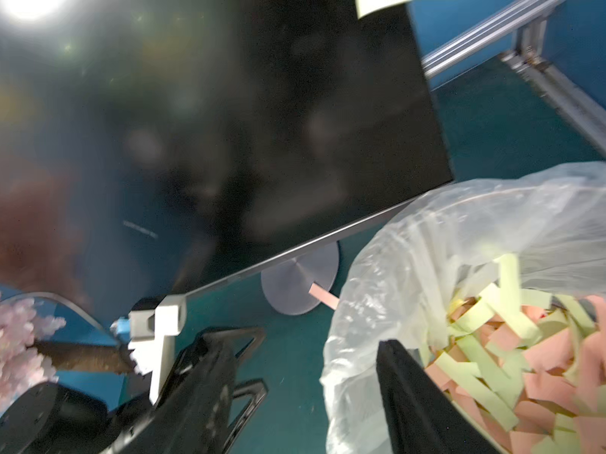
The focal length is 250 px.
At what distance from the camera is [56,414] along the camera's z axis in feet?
0.71

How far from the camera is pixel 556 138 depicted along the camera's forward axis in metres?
0.40

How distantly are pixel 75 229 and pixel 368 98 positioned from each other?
1.128ft

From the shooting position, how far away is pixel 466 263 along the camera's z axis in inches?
8.29

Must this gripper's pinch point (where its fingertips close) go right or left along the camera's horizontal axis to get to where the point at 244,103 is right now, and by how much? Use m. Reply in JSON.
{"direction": "left", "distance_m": 0.044}

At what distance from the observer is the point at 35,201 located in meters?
0.26

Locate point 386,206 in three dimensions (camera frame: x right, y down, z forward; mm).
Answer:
(92, -22, 282)

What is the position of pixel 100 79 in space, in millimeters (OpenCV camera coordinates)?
(-145, -98, 175)

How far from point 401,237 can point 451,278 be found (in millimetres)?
72

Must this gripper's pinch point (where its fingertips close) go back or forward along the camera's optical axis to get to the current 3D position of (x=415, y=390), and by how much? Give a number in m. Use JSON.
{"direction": "back", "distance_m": 0.019}

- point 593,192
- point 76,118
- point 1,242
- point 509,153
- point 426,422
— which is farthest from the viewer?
point 509,153

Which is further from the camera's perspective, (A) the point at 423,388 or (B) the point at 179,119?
(B) the point at 179,119

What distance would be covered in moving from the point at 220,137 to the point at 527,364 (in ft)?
1.15

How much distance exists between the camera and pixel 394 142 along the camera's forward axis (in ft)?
0.73

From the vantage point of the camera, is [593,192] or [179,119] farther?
[179,119]

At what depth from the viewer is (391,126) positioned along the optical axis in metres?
0.21

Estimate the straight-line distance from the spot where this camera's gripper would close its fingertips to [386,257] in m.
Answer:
0.12

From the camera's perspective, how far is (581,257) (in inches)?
7.78

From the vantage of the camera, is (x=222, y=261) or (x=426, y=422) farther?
(x=222, y=261)

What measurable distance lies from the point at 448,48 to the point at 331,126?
439 mm

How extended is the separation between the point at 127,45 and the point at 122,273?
30.5cm

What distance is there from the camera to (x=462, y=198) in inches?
7.13

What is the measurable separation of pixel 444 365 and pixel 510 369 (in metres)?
0.06

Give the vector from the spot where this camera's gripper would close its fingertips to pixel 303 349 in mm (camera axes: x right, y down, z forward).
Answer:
(2, 168, 393)

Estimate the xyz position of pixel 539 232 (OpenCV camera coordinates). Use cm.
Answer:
(16.2, 0.3, 17.6)

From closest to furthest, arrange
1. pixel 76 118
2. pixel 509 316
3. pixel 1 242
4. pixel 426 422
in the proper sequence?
pixel 426 422
pixel 76 118
pixel 509 316
pixel 1 242

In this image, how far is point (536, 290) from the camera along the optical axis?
272 millimetres
